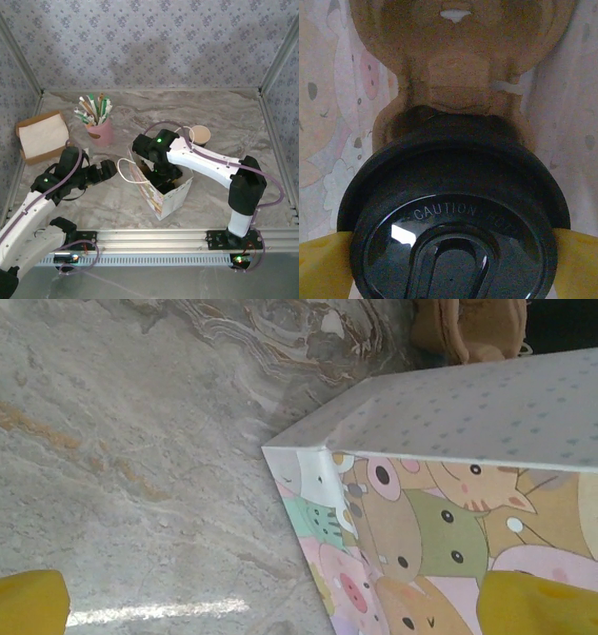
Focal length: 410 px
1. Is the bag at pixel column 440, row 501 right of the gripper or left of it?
right
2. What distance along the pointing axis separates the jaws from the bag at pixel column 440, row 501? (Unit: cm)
6.5cm
